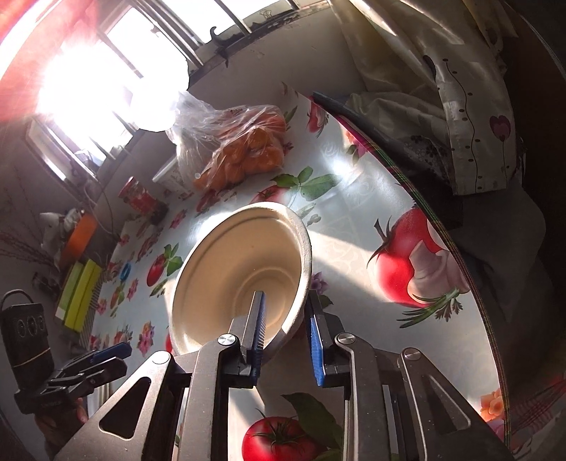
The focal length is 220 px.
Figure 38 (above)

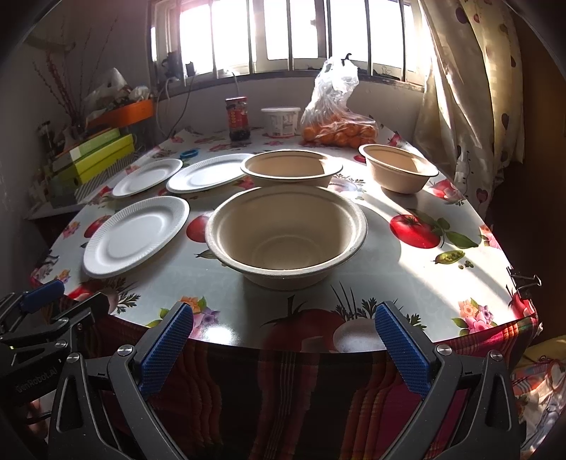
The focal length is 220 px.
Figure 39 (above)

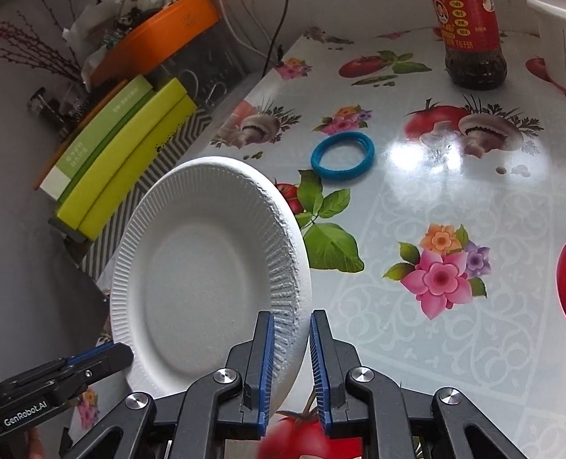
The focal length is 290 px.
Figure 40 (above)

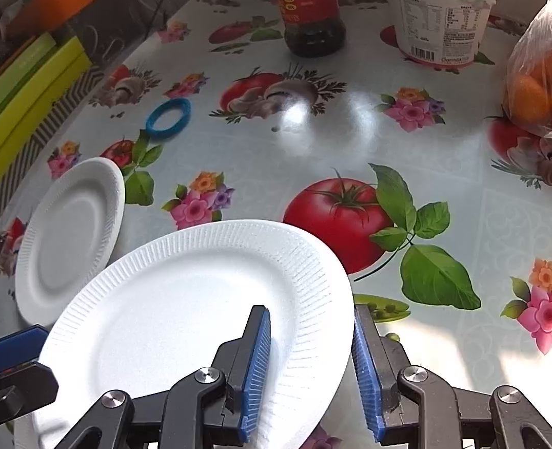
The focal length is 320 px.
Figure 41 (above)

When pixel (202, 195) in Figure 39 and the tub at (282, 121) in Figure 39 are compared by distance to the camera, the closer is pixel (202, 195) in Figure 39.
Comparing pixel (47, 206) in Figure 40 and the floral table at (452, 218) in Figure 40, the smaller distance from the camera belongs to the floral table at (452, 218) in Figure 40.
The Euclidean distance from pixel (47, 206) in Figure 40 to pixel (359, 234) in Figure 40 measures 102 cm.
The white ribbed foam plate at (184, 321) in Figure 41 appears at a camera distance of 15 cm.
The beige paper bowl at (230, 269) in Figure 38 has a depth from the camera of 19 cm.
